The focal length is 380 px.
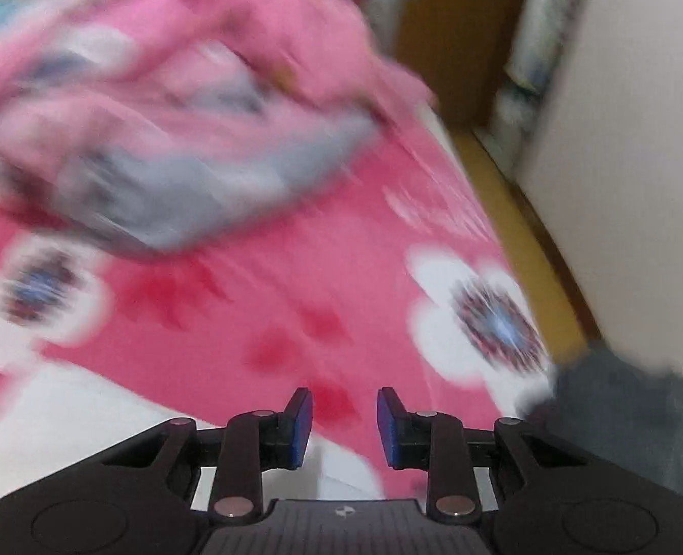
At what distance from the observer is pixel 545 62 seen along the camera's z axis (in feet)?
4.107

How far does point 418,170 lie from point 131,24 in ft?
2.089

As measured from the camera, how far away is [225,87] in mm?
594

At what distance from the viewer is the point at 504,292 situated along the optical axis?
44.1 cm

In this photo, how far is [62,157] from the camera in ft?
1.152

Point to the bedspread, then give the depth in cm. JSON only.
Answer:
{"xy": [246, 324], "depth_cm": 36.9}

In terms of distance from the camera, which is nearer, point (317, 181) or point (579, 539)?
point (579, 539)

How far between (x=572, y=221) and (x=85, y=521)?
58.65 inches

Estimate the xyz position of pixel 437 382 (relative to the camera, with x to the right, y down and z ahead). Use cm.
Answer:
(8.9, 9.7, 33.7)

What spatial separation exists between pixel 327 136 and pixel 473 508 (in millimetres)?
586

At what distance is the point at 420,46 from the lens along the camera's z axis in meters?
1.730

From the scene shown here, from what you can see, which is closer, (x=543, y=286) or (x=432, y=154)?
(x=432, y=154)

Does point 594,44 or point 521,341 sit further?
point 594,44

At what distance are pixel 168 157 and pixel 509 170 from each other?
5.340ft

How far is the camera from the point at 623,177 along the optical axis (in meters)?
0.928

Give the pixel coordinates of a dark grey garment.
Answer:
(643,415)

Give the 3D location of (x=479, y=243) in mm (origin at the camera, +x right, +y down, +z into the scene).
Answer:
(194, -50, 513)

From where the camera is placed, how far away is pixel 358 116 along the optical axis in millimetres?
677

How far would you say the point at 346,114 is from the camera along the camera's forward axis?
2.150 ft
